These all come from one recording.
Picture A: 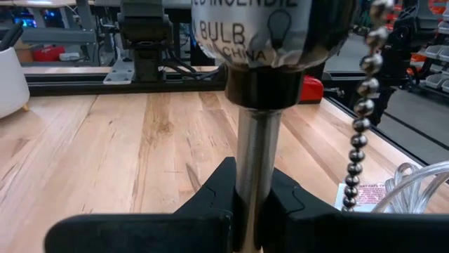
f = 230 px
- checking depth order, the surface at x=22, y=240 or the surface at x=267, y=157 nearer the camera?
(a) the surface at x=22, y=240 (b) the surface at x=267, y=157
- (b) the surface at x=267, y=157
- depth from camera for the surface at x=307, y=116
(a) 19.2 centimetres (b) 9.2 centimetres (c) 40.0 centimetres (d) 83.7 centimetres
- (c) 40.0 centimetres
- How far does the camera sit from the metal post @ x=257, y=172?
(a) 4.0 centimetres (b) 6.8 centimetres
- (b) 6.8 centimetres
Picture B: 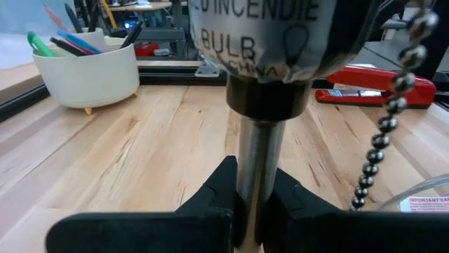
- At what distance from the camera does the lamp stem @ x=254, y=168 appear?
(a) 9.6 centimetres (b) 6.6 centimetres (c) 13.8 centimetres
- (b) 6.6 centimetres
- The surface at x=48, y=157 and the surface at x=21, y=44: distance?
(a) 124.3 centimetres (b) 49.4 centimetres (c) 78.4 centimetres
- (b) 49.4 centimetres
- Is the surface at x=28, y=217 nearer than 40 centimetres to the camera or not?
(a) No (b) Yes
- (b) Yes
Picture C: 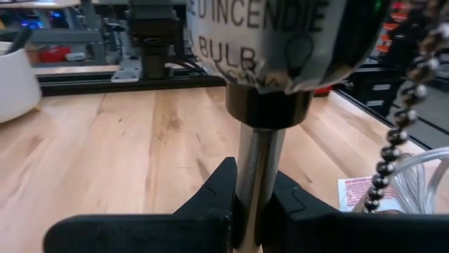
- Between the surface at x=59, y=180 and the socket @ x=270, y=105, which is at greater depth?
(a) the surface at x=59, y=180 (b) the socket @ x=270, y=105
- (a) the surface at x=59, y=180
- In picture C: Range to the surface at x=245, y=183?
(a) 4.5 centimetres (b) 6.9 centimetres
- (b) 6.9 centimetres
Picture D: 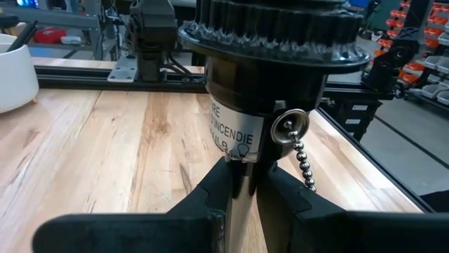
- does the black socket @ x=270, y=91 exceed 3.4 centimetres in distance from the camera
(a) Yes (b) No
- (a) Yes
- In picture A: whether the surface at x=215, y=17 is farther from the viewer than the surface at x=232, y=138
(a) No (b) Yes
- (a) No
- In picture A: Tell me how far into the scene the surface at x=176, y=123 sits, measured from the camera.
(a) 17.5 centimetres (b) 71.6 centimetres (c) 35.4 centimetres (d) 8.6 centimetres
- (c) 35.4 centimetres
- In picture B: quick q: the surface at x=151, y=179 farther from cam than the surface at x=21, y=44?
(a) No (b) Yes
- (a) No
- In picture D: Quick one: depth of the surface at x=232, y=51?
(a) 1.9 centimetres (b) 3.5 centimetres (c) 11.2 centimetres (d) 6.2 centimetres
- (d) 6.2 centimetres
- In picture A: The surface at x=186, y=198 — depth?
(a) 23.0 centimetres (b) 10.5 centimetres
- (a) 23.0 centimetres
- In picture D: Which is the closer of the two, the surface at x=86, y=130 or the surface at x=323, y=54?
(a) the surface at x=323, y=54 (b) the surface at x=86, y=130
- (a) the surface at x=323, y=54
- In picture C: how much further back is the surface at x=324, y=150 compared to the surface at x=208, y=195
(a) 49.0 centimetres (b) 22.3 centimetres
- (b) 22.3 centimetres
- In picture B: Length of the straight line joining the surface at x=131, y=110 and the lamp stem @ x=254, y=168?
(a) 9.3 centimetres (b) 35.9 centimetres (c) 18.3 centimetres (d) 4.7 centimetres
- (b) 35.9 centimetres
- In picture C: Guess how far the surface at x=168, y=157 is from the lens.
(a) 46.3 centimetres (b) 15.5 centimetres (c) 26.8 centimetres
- (c) 26.8 centimetres
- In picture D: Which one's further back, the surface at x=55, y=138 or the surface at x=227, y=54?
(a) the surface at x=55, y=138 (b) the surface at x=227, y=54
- (a) the surface at x=55, y=138
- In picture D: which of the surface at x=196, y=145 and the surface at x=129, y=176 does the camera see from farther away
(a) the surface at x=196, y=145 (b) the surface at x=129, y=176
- (a) the surface at x=196, y=145
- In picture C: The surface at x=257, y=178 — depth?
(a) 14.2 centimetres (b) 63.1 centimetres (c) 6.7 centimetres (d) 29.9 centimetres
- (c) 6.7 centimetres
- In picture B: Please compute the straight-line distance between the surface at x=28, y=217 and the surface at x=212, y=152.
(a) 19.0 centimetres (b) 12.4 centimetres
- (a) 19.0 centimetres
